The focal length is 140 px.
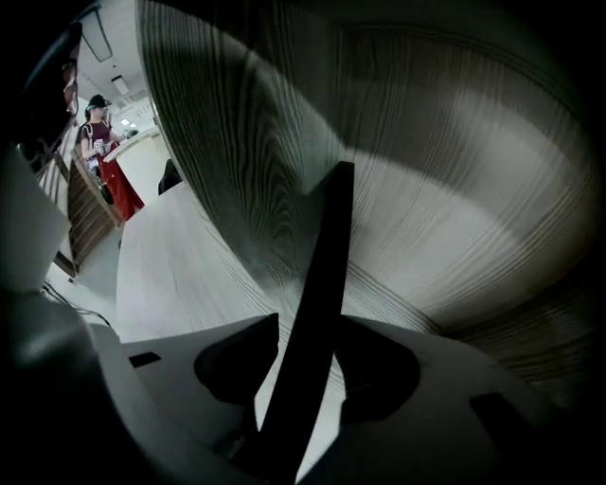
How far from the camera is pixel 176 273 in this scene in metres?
0.272

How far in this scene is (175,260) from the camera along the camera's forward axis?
291 millimetres

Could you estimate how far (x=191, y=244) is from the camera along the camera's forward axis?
12.31 inches

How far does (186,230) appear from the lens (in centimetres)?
34.0

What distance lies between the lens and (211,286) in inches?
9.99
